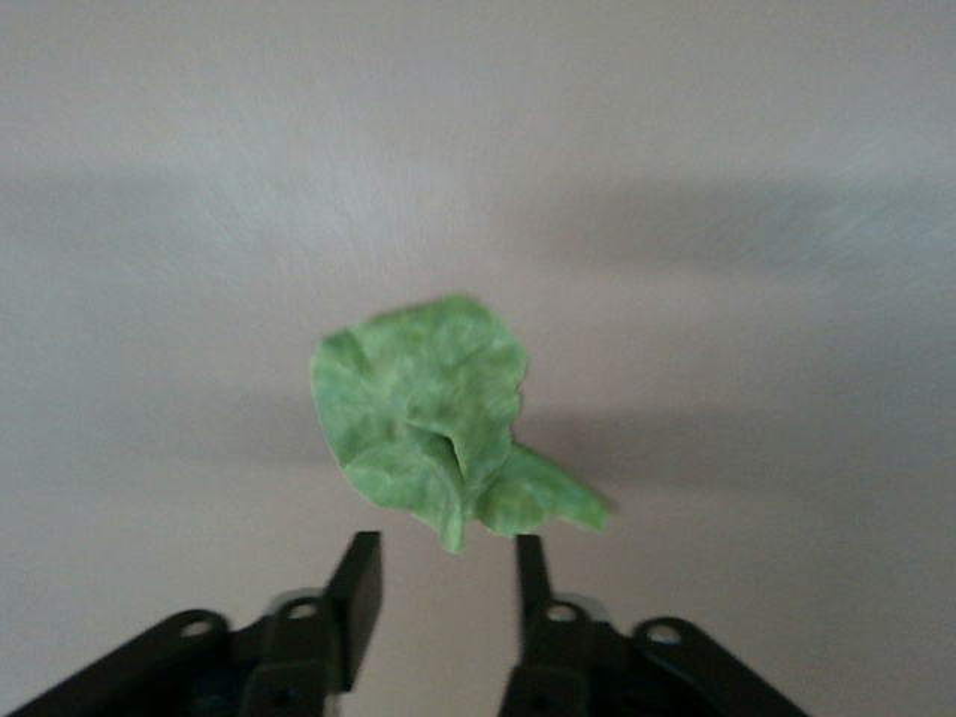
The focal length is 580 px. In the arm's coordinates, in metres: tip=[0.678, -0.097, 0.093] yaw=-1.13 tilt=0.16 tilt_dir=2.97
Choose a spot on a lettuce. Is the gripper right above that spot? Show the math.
Lettuce: pixel (426, 417)
Where the gripper would land: (477, 463)
Offset right in the picture ≈ -0.021 m
Offset up in the picture ≈ 0.020 m
Picture right, in the arm's axes = (cos(yaw), sin(yaw)) = (cos(-1.13), sin(-1.13)) = (0.427, -0.904)
Picture up, in the arm's axes = (-sin(yaw), cos(yaw)) = (0.904, 0.427)
Move = offset right × picture right + offset up × picture up = -0.021 × (0.427, -0.904) + 0.020 × (0.904, 0.427) = (0.009, 0.028) m
Target = tip + move = (0.678, -0.097) + (0.009, 0.028) = (0.687, -0.069) m
Length of the move = √(0.009² + 0.028²) = 0.029 m
Lined up (within 0.02 m)? 0.029 ≥ 0.02, so no
